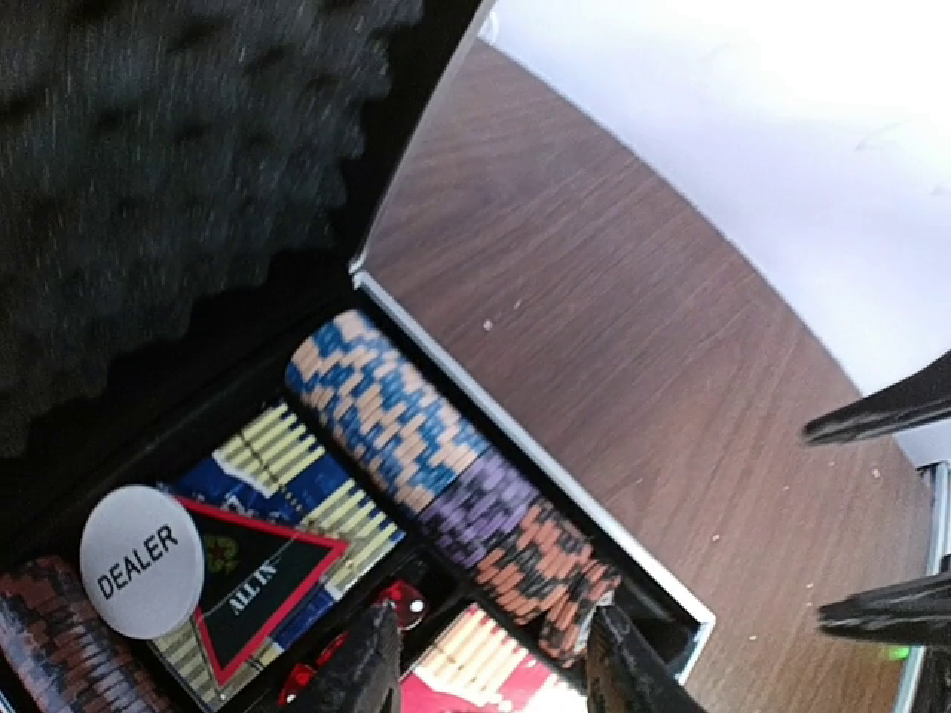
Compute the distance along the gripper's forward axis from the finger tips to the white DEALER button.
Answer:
0.021 m
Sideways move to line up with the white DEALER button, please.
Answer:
left 0.104 m
